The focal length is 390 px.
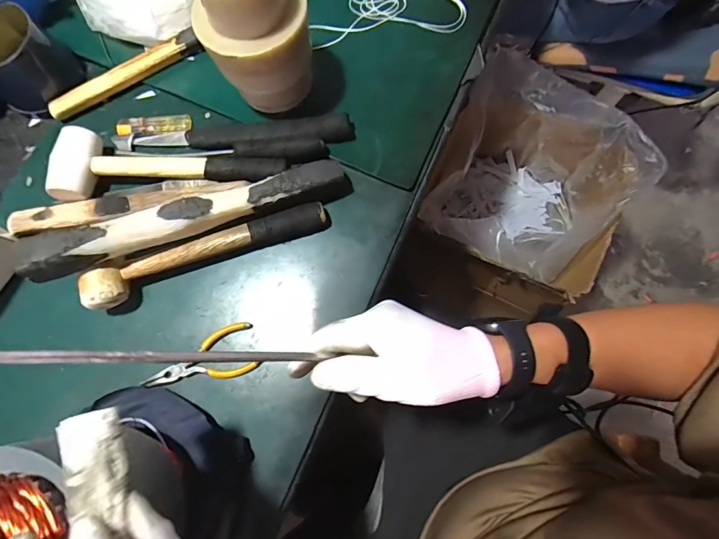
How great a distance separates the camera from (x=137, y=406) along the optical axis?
38.8 centimetres

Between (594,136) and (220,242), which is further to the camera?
(594,136)

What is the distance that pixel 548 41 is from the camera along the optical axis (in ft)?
2.739

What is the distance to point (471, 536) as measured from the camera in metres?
0.375

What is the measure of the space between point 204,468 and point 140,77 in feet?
1.537

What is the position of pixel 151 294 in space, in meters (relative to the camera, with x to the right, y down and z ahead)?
(-0.232, 0.028, 0.429)

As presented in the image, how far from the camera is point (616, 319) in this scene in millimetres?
341

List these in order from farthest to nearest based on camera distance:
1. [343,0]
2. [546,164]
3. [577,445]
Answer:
[546,164] > [343,0] > [577,445]

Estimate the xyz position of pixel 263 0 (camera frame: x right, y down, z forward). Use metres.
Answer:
(-0.087, -0.245, 0.351)

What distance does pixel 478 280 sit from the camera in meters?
0.870

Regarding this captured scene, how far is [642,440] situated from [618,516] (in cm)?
42.3

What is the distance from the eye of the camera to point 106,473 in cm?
23.7

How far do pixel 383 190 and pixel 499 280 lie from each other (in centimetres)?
46.0

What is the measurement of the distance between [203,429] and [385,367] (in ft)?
0.705

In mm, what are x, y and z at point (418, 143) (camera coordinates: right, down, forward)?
(70, -149, 456)

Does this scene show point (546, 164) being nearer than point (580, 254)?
No

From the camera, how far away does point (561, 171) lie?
36.96 inches

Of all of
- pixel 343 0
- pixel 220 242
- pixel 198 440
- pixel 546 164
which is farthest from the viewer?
pixel 546 164

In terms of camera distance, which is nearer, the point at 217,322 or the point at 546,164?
the point at 217,322

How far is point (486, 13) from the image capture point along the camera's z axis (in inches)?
19.58

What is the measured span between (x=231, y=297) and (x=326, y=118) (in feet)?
0.755

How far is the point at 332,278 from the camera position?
16.67 inches

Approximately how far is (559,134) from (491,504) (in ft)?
2.466
